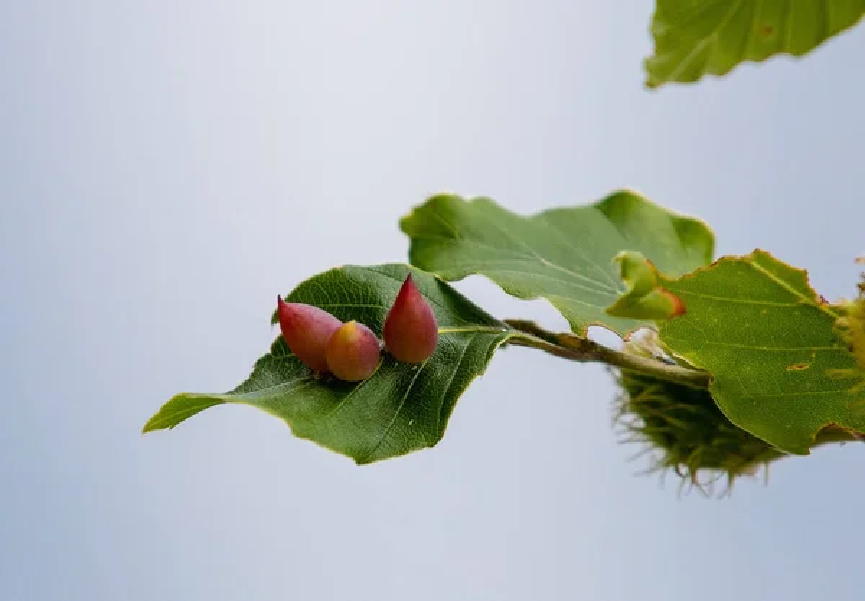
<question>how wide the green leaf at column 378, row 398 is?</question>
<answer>1.9 cm</answer>
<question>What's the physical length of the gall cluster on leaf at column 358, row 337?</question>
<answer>1.4 cm</answer>
